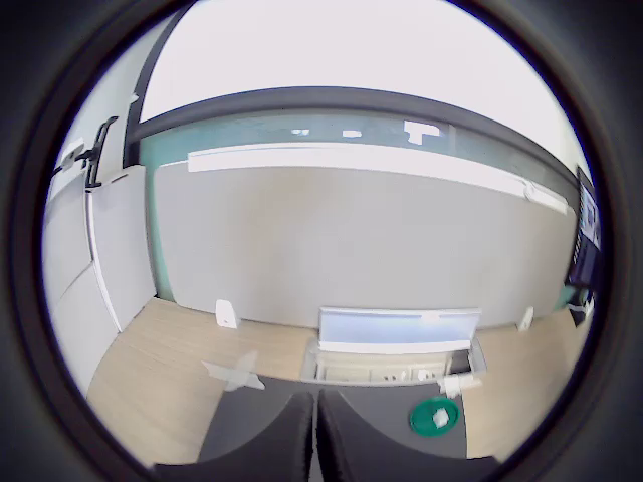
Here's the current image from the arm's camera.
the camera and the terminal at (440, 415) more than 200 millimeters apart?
yes
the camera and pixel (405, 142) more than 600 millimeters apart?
no
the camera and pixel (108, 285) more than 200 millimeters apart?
yes
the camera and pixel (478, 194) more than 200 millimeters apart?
yes
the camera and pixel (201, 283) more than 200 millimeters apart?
yes
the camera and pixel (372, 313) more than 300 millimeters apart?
yes
